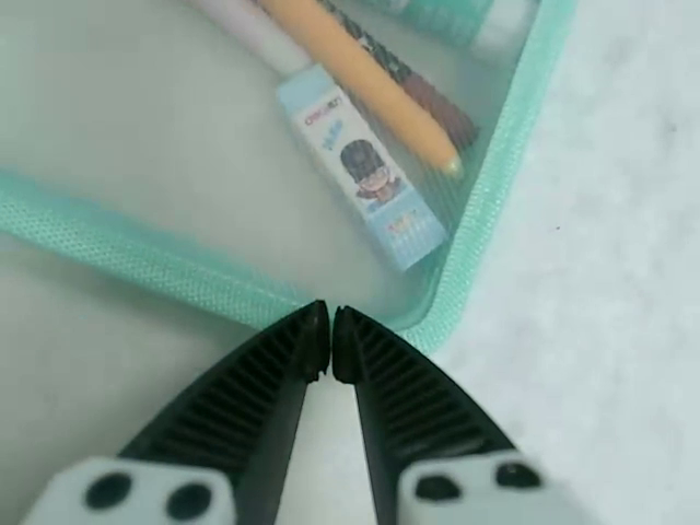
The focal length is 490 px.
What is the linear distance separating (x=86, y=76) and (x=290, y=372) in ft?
0.394

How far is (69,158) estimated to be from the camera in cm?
15.3

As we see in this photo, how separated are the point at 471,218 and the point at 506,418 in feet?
0.204

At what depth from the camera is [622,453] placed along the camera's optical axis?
153mm

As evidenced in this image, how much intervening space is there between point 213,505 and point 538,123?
0.481 feet

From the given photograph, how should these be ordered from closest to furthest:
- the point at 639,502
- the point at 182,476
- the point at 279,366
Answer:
1. the point at 182,476
2. the point at 279,366
3. the point at 639,502

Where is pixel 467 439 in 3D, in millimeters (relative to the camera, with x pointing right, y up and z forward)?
(19, -31, 87)

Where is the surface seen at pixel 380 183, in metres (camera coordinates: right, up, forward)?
(0.005, 0.023, 0.142)

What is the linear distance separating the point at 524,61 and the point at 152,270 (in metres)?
0.123

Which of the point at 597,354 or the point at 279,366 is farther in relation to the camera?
the point at 597,354

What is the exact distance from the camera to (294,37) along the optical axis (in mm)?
154

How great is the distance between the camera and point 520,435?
15.1 cm

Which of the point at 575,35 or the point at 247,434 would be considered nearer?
the point at 247,434

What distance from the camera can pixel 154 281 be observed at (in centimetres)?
13.7

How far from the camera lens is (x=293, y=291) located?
15.0 centimetres

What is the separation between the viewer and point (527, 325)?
0.508ft

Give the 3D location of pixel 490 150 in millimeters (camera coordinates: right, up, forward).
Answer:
(37, 33, 143)

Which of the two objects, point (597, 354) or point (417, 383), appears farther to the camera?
point (597, 354)

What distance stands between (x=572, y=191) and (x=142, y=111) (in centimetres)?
14.0

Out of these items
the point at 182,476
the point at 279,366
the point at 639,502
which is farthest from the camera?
the point at 639,502

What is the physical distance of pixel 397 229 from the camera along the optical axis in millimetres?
141

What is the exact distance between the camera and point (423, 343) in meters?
0.139

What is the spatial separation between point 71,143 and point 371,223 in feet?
0.318
